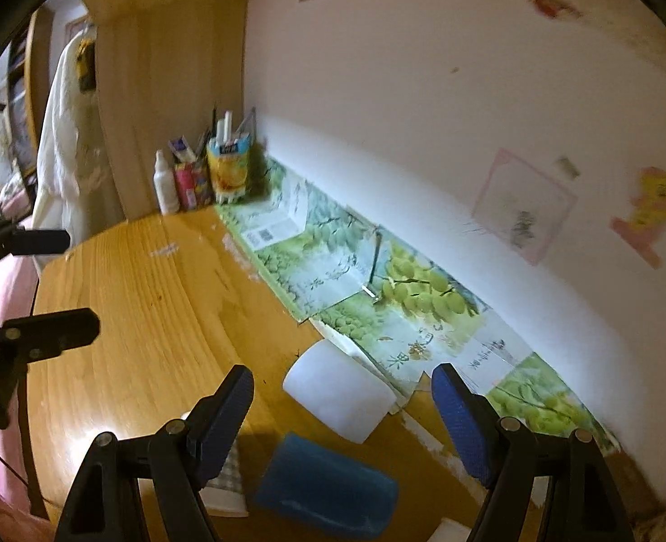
So how far away from us is the point at (382, 386) in this picture?
A) 10.6 cm
B) 103.6 cm
C) 48.4 cm
D) 22.6 cm
Answer: D
What is the depth value of the point at (414, 402)?
A) 15.8 cm
B) 25.9 cm
C) 9.7 cm
D) 42.3 cm
Answer: B
How much more distant than the point at (472, 139) is the point at (396, 252)?
A) 8.4 cm
B) 26.1 cm
C) 12.3 cm
D) 17.9 cm
Answer: C
Estimate the distance between the camera and the point at (375, 188).
A) 14.0 cm
B) 6.6 cm
C) 29.8 cm
Answer: C
Depth of the point at (358, 197) from the viewer?
A) 32.5 cm
B) 16.8 cm
Answer: A
Length of the straight line joining the point at (414, 402) and the point at (396, 252)?
A) 6.0 cm
B) 11.8 cm
C) 16.6 cm
D) 8.4 cm
Answer: C
What is the depth value of the point at (208, 488)?
A) 3.1 cm
B) 5.0 cm
C) 13.3 cm
D) 8.2 cm
Answer: C
